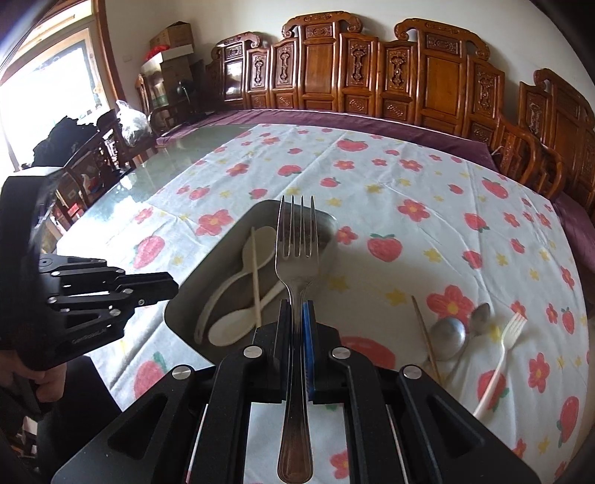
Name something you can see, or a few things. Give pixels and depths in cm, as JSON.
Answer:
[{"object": "tray", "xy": [223, 242], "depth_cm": 27.1}]

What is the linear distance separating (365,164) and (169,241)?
1.387 feet

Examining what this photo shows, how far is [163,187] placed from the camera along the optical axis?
514mm

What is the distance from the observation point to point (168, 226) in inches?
15.44

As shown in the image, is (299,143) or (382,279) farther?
(299,143)

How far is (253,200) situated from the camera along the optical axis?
0.407m

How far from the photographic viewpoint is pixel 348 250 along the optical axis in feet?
0.999

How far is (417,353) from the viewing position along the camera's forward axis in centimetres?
20.1

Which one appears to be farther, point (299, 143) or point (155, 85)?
point (155, 85)

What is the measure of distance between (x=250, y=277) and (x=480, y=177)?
568mm

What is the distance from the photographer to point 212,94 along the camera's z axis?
149.0 cm

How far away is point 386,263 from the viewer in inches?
11.13

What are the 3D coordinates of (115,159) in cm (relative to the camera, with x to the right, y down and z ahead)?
(-124.1, -62.8, 111.8)

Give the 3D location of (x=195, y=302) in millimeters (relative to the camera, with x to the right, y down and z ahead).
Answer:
(-119, 60, 249)

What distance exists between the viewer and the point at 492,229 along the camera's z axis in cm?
29.6

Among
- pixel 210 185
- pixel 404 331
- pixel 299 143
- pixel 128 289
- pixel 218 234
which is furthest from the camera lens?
pixel 299 143

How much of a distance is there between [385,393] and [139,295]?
168 millimetres

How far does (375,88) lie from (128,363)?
1.418 m
